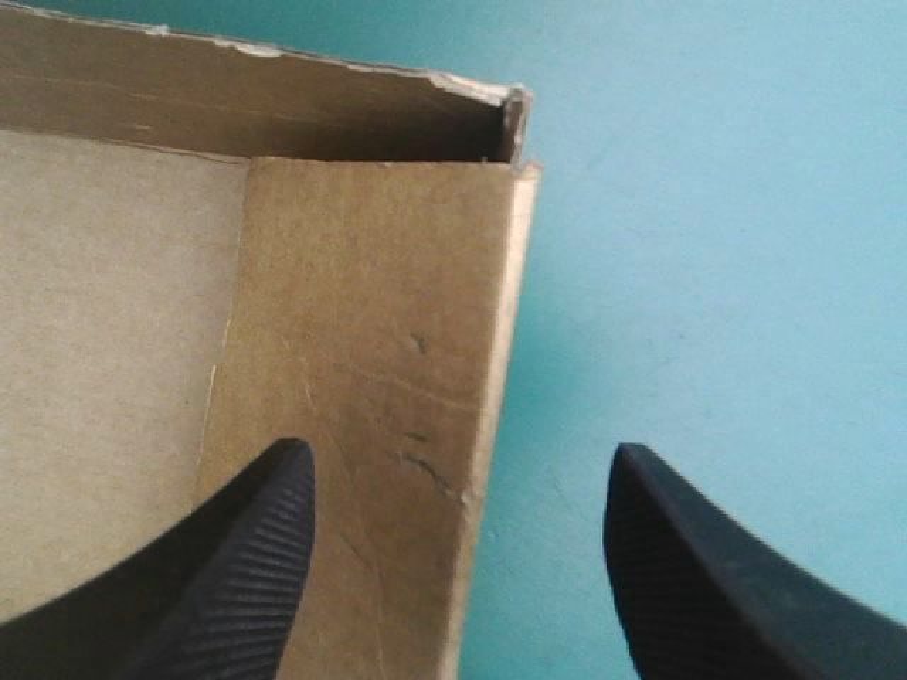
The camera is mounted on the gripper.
**how far in front of the tool tip is the box at (262, 241), along the approach
Measure in metres.**
Around 0.098 m

**Relative to the gripper, how far over to the left or right is the box at (262, 241) (metres)?**
0.058 m to the left

**In the robot's wrist image, does the tool tip move up or down to aim at the box at (262, 241)?**
Up

